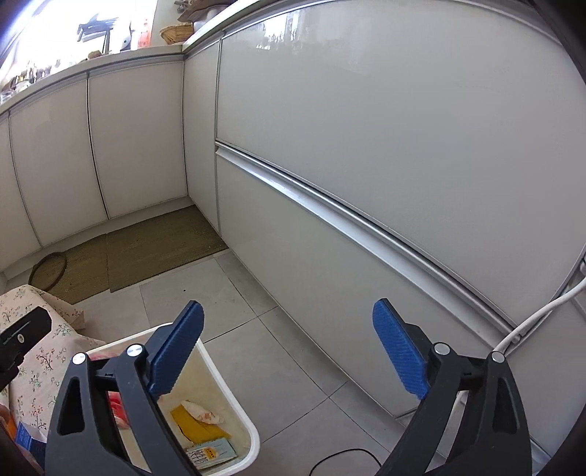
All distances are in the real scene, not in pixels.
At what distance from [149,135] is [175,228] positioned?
1.373 ft

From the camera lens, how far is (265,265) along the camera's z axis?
53.4 cm

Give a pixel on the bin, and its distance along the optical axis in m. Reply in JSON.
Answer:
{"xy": [225, 390], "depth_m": 0.217}

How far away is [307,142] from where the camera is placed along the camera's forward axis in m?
0.303

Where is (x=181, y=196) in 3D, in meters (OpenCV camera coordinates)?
(-0.497, -0.213, 0.960)

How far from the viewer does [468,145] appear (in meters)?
0.139

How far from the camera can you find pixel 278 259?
47.2cm

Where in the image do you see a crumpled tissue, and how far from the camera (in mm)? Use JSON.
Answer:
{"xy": [201, 412], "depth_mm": 325}

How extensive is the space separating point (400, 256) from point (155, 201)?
3.251 feet

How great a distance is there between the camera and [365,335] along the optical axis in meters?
0.329

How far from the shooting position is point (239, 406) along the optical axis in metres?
0.204

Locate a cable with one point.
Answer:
(531, 319)

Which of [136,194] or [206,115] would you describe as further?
[136,194]

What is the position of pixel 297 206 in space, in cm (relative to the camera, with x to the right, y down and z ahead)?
(1.5, -5.8, 36.6)

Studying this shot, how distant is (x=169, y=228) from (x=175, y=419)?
77.3 cm

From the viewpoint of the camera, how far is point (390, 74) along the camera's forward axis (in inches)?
6.63

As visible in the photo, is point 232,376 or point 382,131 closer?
point 382,131

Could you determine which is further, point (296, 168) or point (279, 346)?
point (279, 346)

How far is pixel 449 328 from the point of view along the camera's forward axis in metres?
0.202

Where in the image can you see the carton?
(212, 454)

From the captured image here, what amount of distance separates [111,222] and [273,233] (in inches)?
32.95
